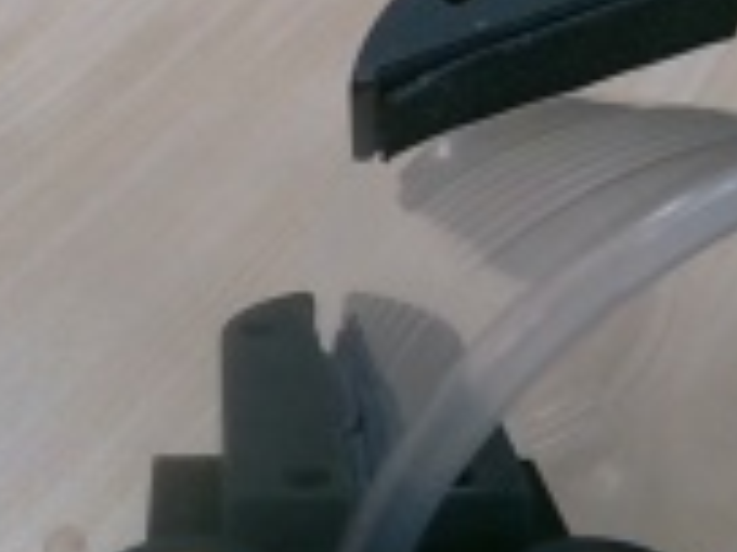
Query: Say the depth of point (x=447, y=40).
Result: Close to 90 mm.
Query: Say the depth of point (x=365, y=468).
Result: Close to 87 mm.
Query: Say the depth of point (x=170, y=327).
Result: Close to 196 mm.
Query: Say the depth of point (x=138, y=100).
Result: Close to 226 mm.
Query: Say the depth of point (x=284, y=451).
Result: Close to 85 mm.
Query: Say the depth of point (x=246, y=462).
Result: Close to 84 mm.
